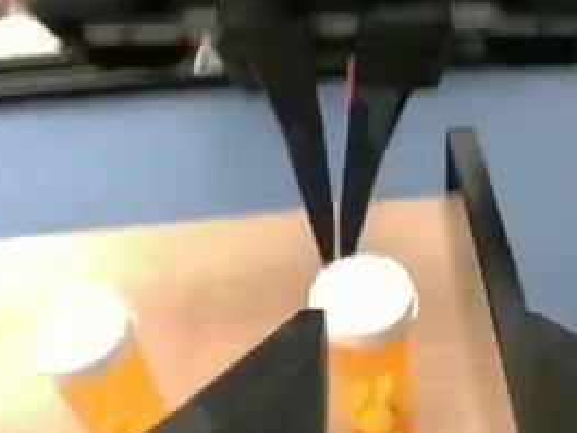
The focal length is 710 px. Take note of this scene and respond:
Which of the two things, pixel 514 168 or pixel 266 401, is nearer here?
pixel 266 401

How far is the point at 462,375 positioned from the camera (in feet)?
0.731

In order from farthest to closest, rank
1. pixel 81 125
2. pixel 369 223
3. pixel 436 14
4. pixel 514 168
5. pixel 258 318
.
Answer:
pixel 81 125
pixel 514 168
pixel 369 223
pixel 258 318
pixel 436 14

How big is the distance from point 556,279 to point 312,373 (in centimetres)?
38.7

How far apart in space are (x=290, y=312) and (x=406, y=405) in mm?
65

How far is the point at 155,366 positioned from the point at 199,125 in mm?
406

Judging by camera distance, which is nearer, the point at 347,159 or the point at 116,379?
the point at 116,379

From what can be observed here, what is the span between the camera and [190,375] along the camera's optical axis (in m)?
0.241

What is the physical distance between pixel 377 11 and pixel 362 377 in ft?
0.357

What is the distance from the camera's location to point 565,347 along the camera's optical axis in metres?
0.086

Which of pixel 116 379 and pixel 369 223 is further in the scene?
pixel 369 223

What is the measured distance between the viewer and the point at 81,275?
0.289 m

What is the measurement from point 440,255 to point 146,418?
0.121 m

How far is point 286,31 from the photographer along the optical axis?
0.217 meters

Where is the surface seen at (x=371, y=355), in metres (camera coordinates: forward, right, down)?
(0.178, 0.021, 0.035)

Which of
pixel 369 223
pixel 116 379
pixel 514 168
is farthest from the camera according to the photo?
pixel 514 168

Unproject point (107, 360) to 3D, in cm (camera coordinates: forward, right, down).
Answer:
(18.2, -4.5, 3.6)

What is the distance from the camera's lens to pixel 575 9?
0.692 ft

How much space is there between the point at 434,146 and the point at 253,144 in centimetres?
15.0

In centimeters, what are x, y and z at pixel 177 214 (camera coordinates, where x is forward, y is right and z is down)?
(54.5, -8.2, -0.2)

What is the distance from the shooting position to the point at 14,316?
10.90 inches

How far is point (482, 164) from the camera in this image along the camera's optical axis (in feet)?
0.839

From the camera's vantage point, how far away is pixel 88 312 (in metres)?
0.189
